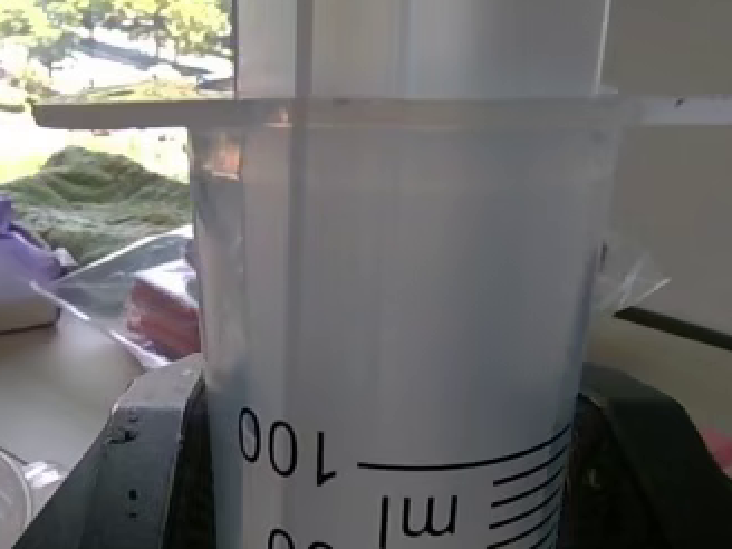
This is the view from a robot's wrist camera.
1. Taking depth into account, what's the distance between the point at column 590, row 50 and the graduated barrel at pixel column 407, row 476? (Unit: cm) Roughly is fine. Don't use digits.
Four centimetres.
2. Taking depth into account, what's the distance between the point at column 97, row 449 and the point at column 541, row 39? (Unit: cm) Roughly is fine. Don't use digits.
Five centimetres.
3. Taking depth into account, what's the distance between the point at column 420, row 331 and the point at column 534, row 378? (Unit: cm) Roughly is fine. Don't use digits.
One centimetre.
